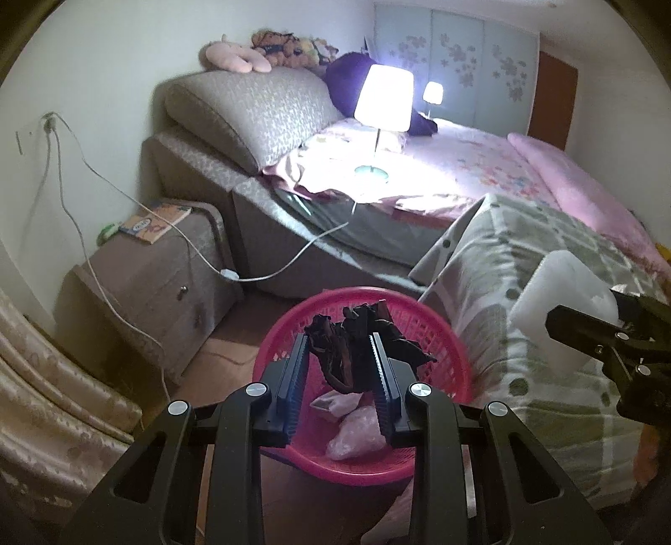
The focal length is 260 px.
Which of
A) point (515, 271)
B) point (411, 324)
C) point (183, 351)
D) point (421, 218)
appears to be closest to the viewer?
point (515, 271)

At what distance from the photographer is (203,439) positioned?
0.199ft

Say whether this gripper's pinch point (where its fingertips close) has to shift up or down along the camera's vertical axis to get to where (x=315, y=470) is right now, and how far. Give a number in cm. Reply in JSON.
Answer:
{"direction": "down", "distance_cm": 11.2}

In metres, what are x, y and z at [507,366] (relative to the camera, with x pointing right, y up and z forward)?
(0.138, -0.070, 0.168)

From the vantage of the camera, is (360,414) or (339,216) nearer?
(360,414)

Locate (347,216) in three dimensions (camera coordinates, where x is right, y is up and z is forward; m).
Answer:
(0.033, 0.177, 0.718)

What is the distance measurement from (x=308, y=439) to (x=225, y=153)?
0.831 meters

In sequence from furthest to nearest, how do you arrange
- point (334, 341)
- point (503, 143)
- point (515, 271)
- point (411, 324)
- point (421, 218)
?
1. point (503, 143)
2. point (421, 218)
3. point (411, 324)
4. point (515, 271)
5. point (334, 341)

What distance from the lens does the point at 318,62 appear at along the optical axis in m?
1.258

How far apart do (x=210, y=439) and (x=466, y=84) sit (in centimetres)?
382.2

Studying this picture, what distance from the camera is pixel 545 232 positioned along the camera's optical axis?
301 mm

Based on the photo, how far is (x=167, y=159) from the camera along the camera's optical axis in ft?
2.260

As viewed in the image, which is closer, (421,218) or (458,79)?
(421,218)

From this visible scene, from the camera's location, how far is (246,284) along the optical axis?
0.973 metres

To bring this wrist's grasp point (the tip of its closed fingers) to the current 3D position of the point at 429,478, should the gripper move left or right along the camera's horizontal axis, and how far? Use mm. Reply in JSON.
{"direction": "right", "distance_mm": 21}

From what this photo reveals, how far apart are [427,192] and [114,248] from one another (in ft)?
3.199

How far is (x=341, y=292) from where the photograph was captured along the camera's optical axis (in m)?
0.296

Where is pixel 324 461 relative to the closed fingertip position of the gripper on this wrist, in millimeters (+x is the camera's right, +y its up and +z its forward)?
(-11, -135, 68)

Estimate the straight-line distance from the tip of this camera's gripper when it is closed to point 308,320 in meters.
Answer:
0.161

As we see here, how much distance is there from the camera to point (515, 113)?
7.414 feet

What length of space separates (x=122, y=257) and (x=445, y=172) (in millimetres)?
1084

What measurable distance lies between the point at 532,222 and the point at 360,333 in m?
0.376

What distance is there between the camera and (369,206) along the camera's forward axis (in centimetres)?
68.9

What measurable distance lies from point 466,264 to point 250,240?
0.688 metres

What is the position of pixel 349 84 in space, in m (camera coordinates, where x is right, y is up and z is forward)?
(0.071, 1.063, 1.124)

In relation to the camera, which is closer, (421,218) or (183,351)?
(421,218)

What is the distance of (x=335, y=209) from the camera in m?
0.722
